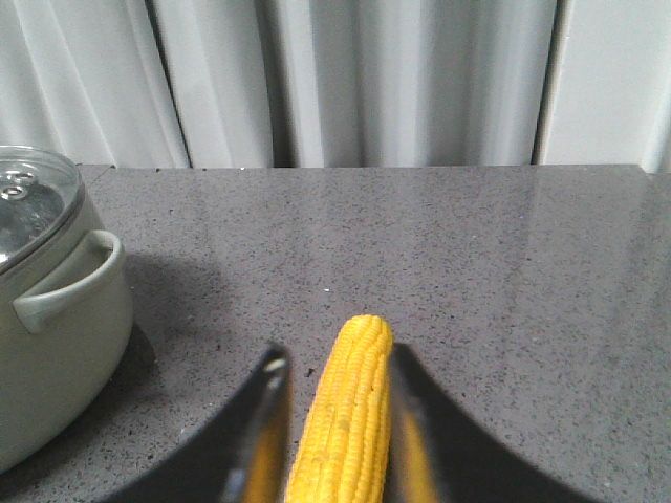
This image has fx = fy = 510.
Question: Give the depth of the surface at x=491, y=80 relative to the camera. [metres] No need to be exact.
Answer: Looks like 0.61m.

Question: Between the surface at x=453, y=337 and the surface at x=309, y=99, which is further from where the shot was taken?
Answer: Probably the surface at x=309, y=99.

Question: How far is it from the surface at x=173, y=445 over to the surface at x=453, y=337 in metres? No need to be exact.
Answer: Best guess: 0.22m.

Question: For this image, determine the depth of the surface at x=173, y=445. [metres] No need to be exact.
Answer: The surface at x=173, y=445 sits about 0.34m away.

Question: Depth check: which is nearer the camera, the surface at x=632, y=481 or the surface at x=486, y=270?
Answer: Looks like the surface at x=632, y=481.

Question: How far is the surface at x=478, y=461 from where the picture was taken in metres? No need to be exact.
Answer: Close to 0.07m.

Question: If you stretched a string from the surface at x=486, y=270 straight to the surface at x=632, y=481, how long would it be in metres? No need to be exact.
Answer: Approximately 0.21m.

